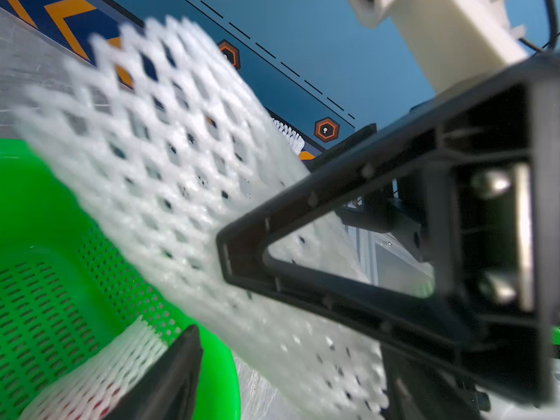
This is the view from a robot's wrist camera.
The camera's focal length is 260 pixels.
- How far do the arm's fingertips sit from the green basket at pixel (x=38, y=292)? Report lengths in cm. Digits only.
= 25.3
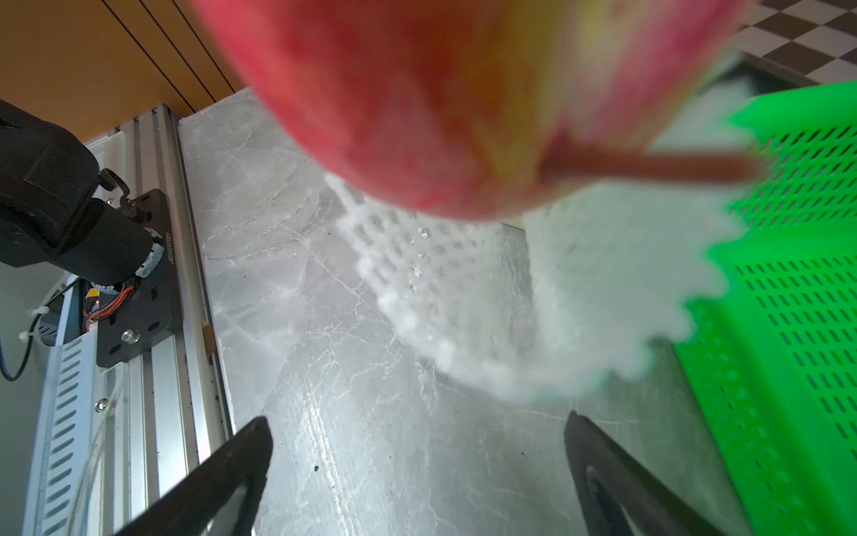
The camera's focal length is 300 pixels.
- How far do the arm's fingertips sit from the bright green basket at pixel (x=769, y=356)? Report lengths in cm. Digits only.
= 12.3
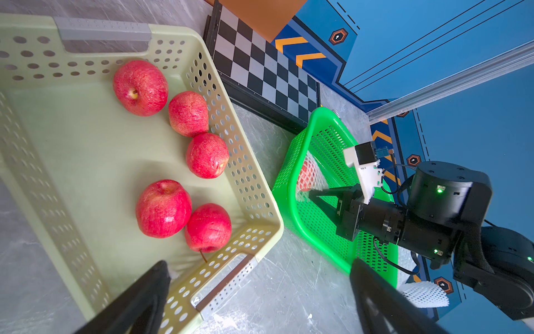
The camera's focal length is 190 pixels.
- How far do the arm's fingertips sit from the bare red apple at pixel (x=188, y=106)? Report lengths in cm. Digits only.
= 21.8
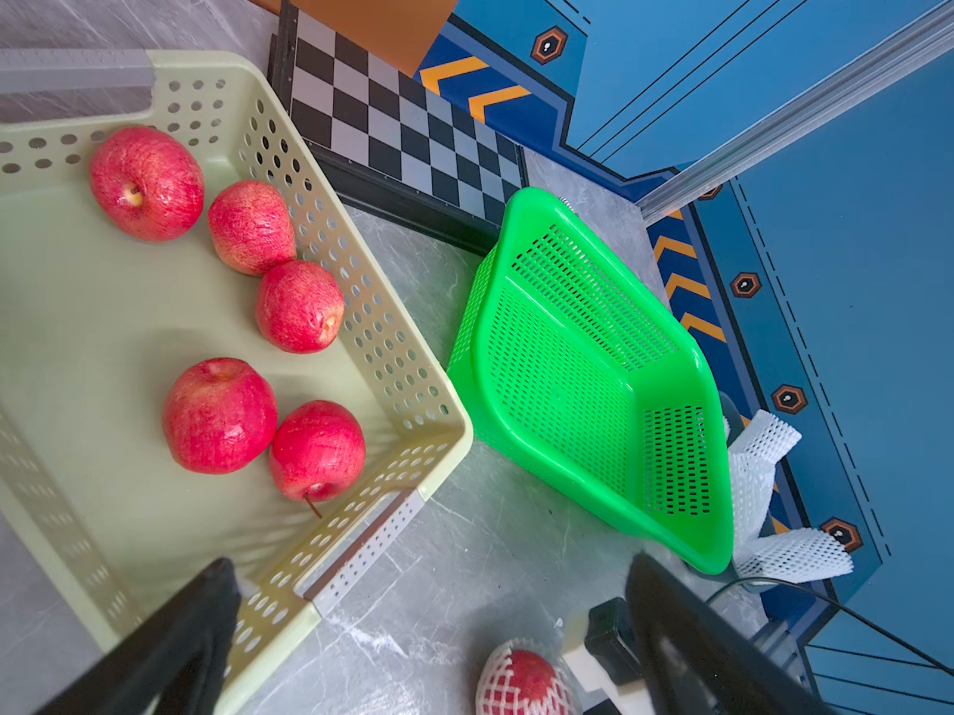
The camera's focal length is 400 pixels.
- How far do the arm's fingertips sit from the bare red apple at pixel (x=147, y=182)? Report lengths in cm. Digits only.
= 26.6
